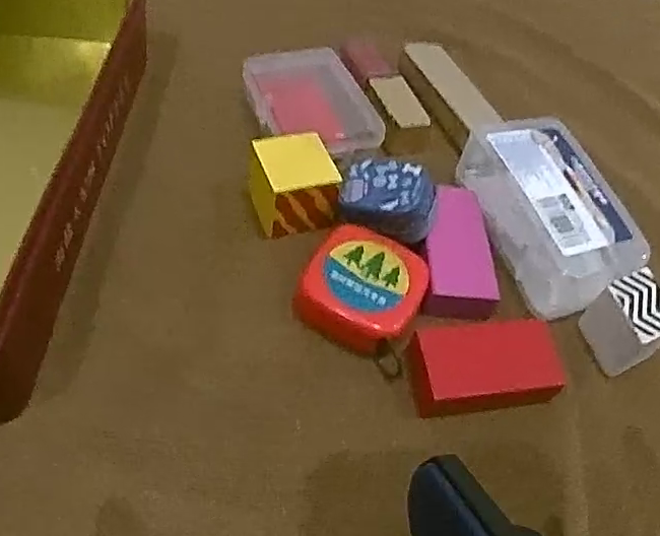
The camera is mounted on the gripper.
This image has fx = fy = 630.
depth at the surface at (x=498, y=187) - 27.7 cm
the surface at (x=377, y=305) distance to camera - 23.5 cm
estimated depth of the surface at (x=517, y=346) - 23.9 cm
